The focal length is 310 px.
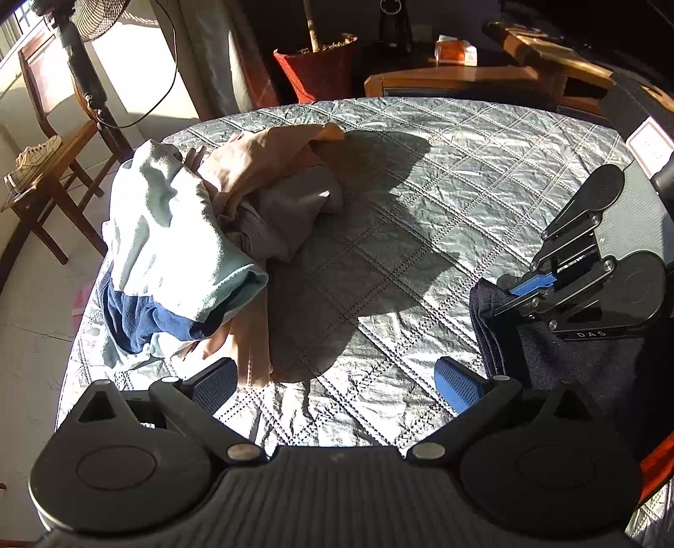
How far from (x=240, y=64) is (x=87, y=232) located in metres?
0.729

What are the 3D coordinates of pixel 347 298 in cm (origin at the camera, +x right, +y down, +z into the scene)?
(1.0, 1.0, 25.8)

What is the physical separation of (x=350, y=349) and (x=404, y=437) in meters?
0.078

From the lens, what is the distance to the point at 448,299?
246 millimetres

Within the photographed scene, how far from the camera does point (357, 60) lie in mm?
824

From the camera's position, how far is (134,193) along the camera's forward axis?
0.845 ft

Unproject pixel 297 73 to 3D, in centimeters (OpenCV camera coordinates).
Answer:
(-10.9, -60.8, 74.4)

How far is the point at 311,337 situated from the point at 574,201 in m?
0.227

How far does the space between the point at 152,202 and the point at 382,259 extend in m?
0.223

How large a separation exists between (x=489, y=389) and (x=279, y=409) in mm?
167

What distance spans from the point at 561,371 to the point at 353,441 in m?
0.169

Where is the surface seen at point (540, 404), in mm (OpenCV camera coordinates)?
(64, 37, 77)

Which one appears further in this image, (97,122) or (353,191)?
(97,122)

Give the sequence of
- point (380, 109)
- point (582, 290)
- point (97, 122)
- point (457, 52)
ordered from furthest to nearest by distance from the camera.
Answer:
1. point (457, 52)
2. point (97, 122)
3. point (380, 109)
4. point (582, 290)

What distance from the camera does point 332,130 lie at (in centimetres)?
34.1

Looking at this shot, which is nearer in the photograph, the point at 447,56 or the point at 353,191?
the point at 353,191

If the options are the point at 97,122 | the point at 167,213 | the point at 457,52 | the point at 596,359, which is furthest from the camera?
the point at 457,52

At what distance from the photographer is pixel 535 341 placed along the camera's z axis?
0.680ft

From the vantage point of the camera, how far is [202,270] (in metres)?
0.205

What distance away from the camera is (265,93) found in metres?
0.873

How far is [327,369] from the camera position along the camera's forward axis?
9.05 inches

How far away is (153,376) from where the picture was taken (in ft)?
0.797
